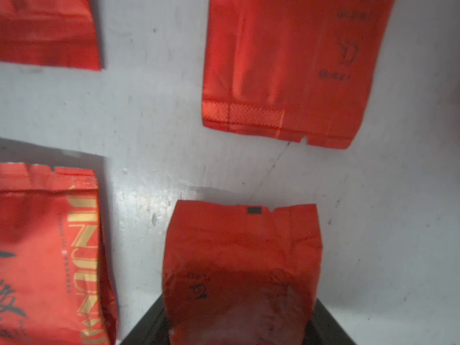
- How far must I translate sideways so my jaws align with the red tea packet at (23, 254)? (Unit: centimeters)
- left 8cm
